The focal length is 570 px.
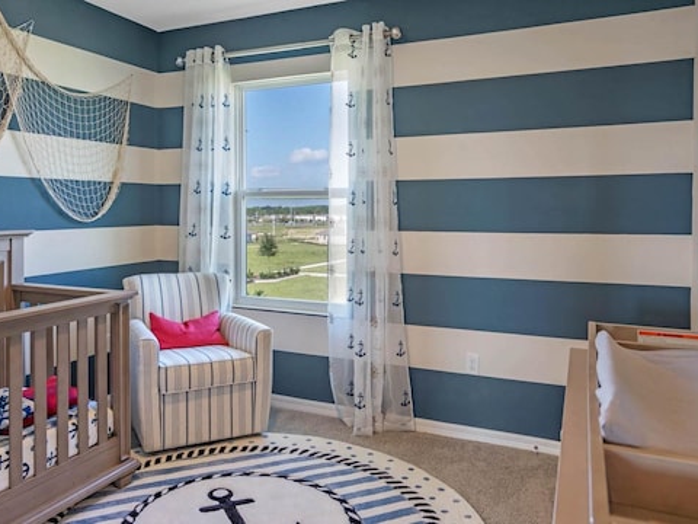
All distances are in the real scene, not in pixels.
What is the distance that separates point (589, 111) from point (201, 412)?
7.88 ft

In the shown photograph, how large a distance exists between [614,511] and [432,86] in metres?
2.48

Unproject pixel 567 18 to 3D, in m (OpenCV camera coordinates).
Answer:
(1.05, -1.18, 2.87)

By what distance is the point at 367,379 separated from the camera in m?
3.21

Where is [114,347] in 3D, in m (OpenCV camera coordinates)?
(-1.02, 0.37, 2.43)

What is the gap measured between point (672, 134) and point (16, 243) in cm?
315

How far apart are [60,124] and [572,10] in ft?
8.89

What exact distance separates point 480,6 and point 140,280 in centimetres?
235

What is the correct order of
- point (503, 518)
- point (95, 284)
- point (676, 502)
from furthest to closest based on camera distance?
1. point (95, 284)
2. point (503, 518)
3. point (676, 502)

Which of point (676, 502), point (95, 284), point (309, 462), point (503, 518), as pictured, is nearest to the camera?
point (676, 502)

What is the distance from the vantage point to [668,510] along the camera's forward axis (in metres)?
1.08

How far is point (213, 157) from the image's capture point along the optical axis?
3.56 metres

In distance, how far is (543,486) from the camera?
2625 millimetres

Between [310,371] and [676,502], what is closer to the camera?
[676,502]

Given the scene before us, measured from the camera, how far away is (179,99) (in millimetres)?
3746

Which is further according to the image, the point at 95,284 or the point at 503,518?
the point at 95,284

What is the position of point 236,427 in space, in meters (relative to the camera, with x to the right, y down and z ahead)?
(-0.58, 0.85, 2.93)

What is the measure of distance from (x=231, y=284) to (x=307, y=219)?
65 cm

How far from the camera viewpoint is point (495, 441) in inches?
122

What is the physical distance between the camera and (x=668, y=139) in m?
2.73

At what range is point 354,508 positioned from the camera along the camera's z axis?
2.34m

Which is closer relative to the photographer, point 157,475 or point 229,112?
point 157,475

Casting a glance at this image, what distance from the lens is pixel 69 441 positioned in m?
2.20
